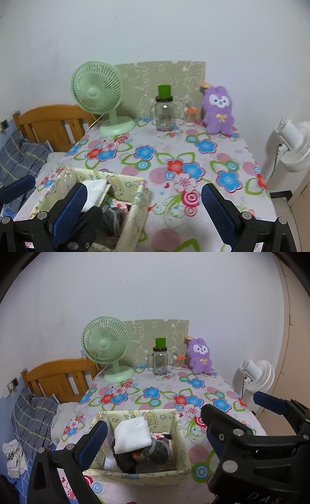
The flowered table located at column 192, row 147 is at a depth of 507 mm.
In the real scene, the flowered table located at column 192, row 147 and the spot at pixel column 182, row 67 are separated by 365 mm, point to point.
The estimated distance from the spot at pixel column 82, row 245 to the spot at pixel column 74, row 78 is 558 mm.
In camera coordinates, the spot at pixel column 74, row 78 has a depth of 480 mm.
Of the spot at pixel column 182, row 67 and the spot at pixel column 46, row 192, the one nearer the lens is the spot at pixel column 46, row 192.
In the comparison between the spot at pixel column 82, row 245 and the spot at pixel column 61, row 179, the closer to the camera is the spot at pixel column 82, row 245.
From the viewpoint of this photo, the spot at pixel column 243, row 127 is 695 mm away.
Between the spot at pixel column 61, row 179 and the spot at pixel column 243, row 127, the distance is 828 mm.
